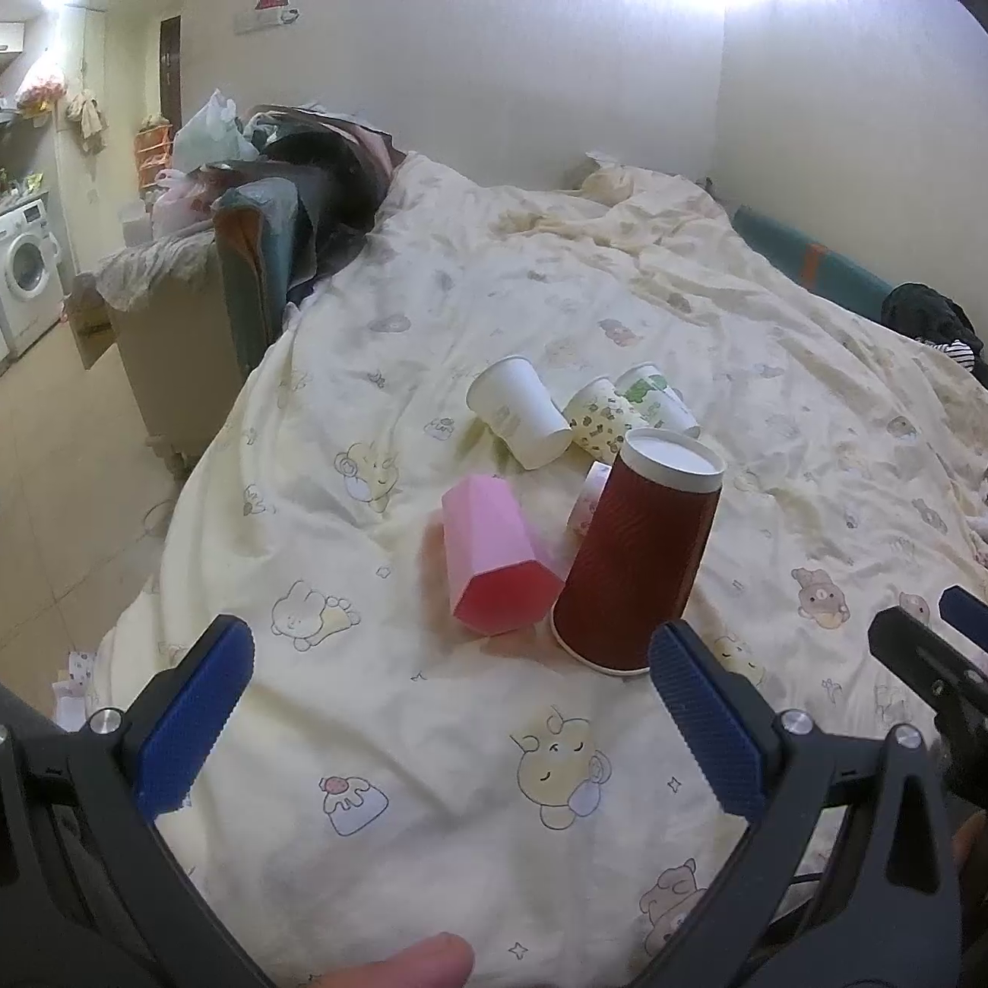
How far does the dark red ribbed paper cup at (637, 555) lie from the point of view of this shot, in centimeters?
23 centimeters, roughly.
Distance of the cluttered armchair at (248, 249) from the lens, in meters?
Somewhere near 0.50 meters.
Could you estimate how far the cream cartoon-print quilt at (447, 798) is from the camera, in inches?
It's 7 inches away.
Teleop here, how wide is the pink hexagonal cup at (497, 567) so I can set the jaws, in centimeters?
My estimate is 6 centimeters.
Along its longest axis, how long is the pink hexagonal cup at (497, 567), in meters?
Roughly 0.11 meters at its longest.
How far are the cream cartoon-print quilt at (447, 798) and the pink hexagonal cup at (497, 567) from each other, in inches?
I'd say 5 inches.
